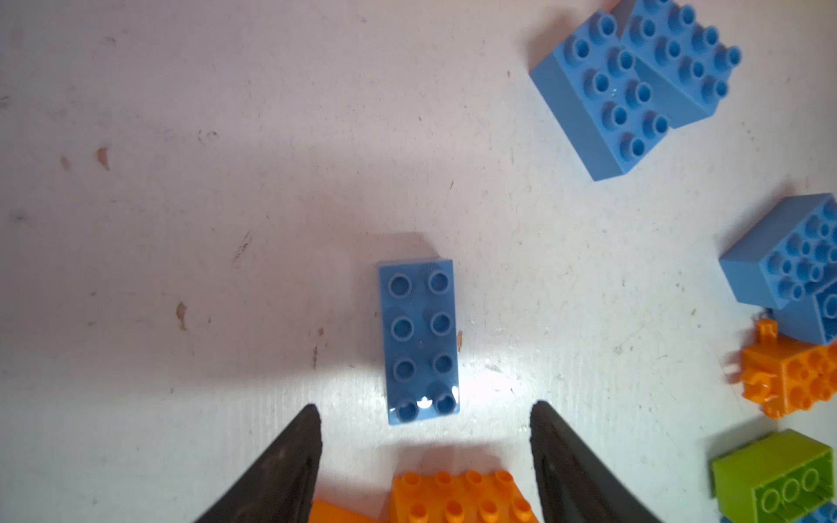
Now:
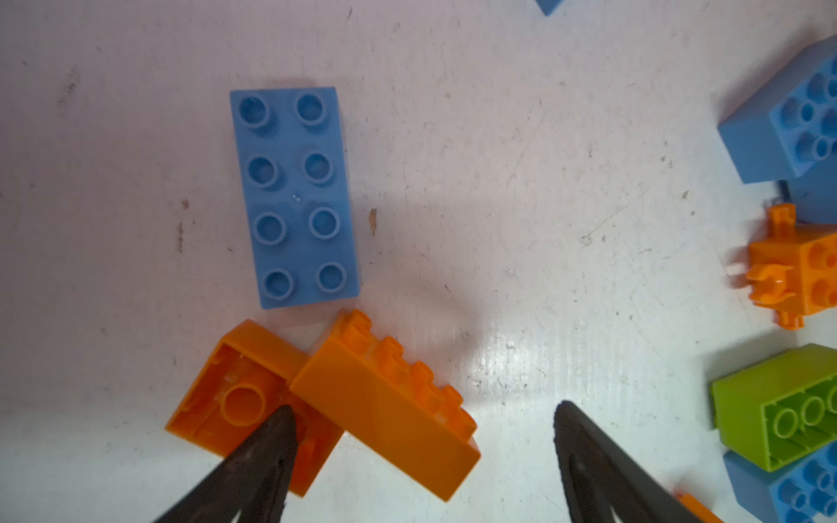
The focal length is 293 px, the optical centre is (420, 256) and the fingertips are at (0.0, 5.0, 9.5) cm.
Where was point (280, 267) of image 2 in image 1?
[410, 398]
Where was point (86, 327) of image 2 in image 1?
[239, 430]
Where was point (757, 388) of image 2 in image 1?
[747, 468]
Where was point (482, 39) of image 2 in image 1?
[547, 200]
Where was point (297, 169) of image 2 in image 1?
[427, 326]
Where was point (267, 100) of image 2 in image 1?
[410, 278]
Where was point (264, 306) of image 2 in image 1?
[391, 423]
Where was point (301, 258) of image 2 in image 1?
[424, 389]
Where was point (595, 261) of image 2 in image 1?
[624, 366]
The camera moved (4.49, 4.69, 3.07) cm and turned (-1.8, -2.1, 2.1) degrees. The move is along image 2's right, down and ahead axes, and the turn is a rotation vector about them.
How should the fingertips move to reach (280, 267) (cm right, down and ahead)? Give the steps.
Same point in image 1: (410, 398)
Lens distortion: small
Without the rotation = (410, 398) rotated by (1.8, 2.1, -2.1) degrees = (426, 387)
Disparity in x = 426 - 280 = 146 px
Pixels from centre = 426 - 420 = 6 px
Depth = (focal length * move right - pixels from centre * move ahead) / disparity = (293 * 4.49 - 6 * 3.07) / 146 = (1315.57 - 18.42) / 146 = 1297.15 / 146 = 8.9 cm
Right of the camera = (x - centre x) * depth / focal length = (280 - 420) * 8.9 / 293 = -4.3 cm
Down from the camera = (y - centre y) * depth / focal length = (267 - 256) * 8.9 / 293 = 0.3 cm
From the fingertips = (right, down, depth) - fingertips = (-4.3, 0.3, 8.9) - (0.0, 5.0, 9.5) = (-4.3, -4.7, -0.6) cm
Between the fingers? no
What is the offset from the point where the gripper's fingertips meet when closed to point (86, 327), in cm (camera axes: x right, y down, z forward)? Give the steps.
Same point in image 1: (239, 430)
Lens distortion: small
Without the rotation = (239, 430) rotated by (1.8, 2.1, -2.1) degrees = (263, 420)
Disparity in x = 263 - 86 = 177 px
Pixels from centre = 263 - 420 = -157 px
Depth = (focal length * move right - pixels from centre * move ahead) / disparity = (293 * 4.49 - (-157) * 3.07) / 177 = (1315.57 - (-481.99)) / 177 = 1797.56 / 177 = 10.2 cm
Right of the camera: about -11.7 cm
Down from the camera: about 2.3 cm
From the fingertips = (right, down, depth) - fingertips = (-11.7, 2.3, 10.2) - (0.0, 5.0, 9.5) = (-11.7, -2.7, 0.7) cm
Between the fingers? no
